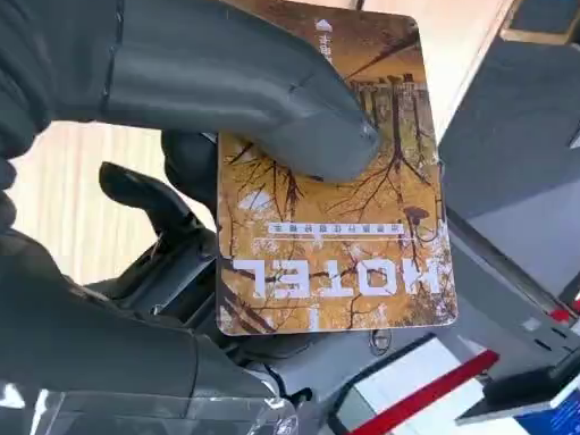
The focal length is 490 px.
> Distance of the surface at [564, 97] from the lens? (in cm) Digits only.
251.4
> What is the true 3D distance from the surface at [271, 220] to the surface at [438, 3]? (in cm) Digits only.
39.7
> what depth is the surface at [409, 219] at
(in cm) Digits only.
11.4
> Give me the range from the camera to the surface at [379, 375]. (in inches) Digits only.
138.4
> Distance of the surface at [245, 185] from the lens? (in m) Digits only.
0.110
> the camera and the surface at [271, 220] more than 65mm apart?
yes
